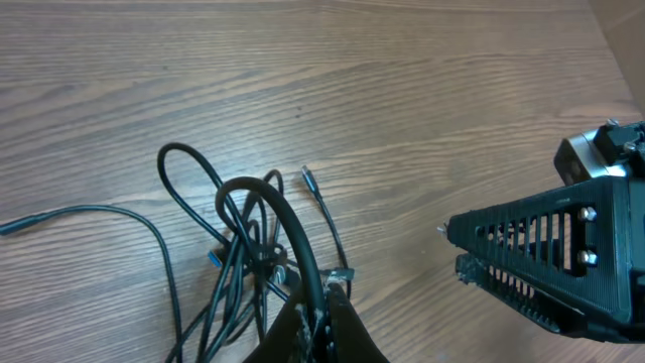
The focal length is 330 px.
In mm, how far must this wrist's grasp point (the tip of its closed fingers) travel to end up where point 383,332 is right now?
304

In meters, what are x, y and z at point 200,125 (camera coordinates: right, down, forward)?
(-0.131, -0.060, 0.347)

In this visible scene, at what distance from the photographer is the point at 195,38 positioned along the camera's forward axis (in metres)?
0.370

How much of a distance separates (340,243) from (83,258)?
0.798 feet

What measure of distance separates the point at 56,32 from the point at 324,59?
0.932ft

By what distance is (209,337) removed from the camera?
299 millimetres

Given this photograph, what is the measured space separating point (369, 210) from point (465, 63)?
1.004ft

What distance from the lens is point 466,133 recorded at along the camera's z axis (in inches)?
18.86

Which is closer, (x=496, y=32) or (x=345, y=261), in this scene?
(x=345, y=261)

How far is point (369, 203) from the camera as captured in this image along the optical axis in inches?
15.55

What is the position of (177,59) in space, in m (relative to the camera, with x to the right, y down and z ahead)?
(-0.160, -0.134, 0.357)

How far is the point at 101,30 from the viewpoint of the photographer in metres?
0.336

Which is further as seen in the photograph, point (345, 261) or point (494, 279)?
point (345, 261)

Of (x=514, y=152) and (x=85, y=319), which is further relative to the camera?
(x=514, y=152)

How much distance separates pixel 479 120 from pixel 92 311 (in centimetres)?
52.6

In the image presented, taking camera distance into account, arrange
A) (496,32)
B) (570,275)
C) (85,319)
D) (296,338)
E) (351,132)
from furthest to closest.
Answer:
(496,32)
(351,132)
(85,319)
(570,275)
(296,338)

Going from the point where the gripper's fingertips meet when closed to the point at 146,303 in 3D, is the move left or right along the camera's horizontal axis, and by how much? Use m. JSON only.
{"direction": "left", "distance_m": 0.157}

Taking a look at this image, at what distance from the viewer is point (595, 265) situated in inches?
5.70

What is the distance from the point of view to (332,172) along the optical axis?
1.271 ft

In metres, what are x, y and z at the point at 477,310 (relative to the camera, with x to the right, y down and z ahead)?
(0.194, 0.161, 0.410)

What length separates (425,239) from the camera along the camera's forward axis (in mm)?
409

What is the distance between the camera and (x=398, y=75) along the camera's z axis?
462mm

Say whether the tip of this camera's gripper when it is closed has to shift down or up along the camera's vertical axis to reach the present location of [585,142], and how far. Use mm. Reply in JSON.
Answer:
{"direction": "up", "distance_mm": 60}

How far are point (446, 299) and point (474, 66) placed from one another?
36.4cm

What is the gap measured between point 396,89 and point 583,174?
278 mm

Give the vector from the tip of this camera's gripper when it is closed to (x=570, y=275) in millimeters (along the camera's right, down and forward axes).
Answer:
(114, 9, 53)

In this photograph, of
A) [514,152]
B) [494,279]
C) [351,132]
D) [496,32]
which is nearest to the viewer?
[494,279]
